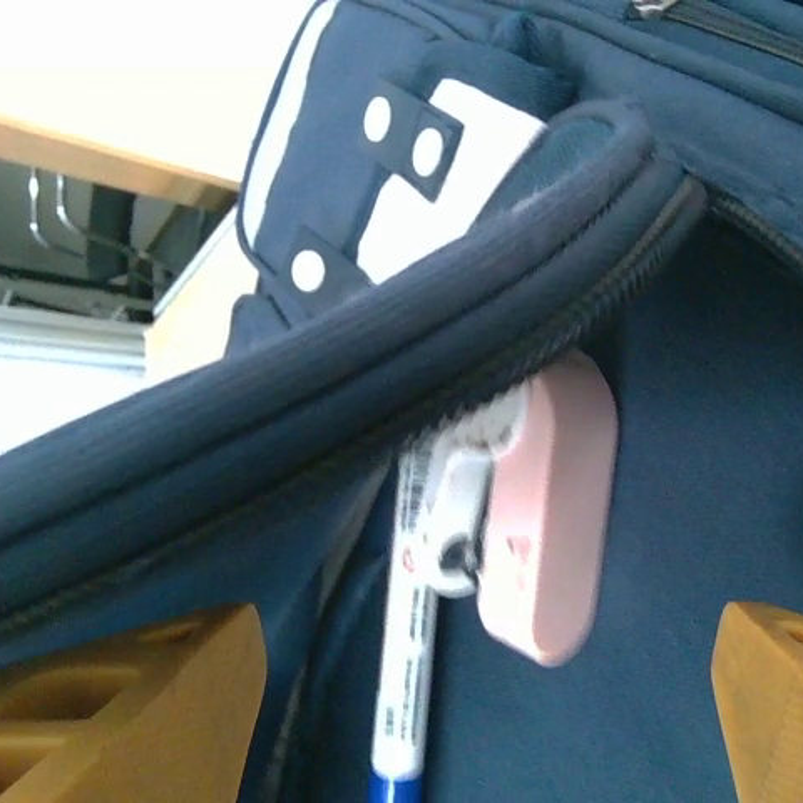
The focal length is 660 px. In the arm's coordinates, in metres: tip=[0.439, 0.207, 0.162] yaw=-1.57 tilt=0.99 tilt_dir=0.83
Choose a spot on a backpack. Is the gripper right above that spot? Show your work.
Backpack: pixel (787, 388)
Spot straight below the gripper: (710, 603)
Gap right in the picture ~ 0.018 m
Gap up in the picture ~ 0.042 m
Picture right, in the arm's axes = (cos(yaw), sin(yaw)) = (cos(-1.57), sin(-1.57)) = (0.001, -1.000)
Picture up, in the arm's axes = (-sin(yaw), cos(yaw)) = (1.000, 0.001)
Move = gap right * picture right + gap up * picture up = 0.018 * (0.001, -1.000) + 0.042 * (1.000, 0.001) = (0.042, -0.018) m
Goal = tip + move = (0.439, 0.207) + (0.042, -0.018) = (0.481, 0.189) m
Distance to move = sqrt(0.042**2 + (-0.018)**2) = 0.046 m
Lined up (within 0.02 m)? 0.046 >= 0.02, so no
